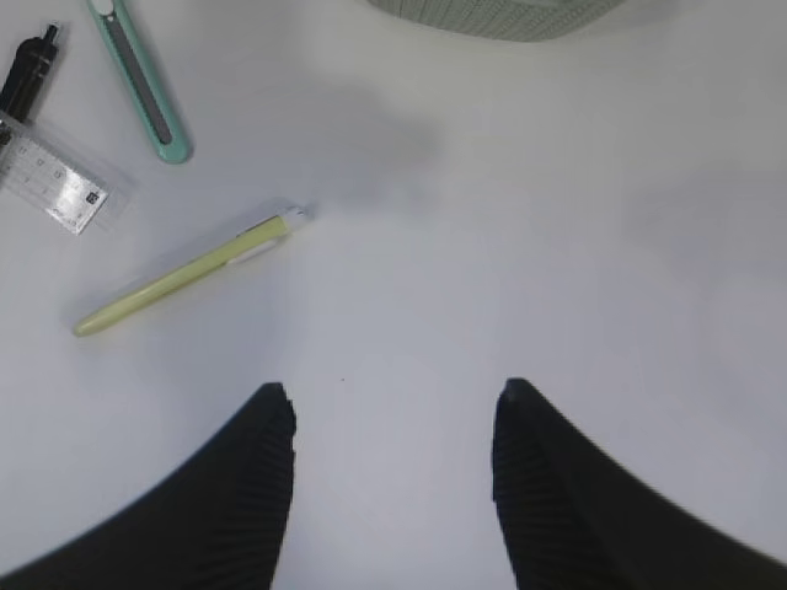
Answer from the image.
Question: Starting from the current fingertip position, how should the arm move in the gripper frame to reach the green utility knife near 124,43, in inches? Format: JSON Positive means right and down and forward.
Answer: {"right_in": -5.0, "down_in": -2.0, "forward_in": 8.9}

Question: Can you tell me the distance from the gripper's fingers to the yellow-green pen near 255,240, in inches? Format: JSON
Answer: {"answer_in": 8.0}

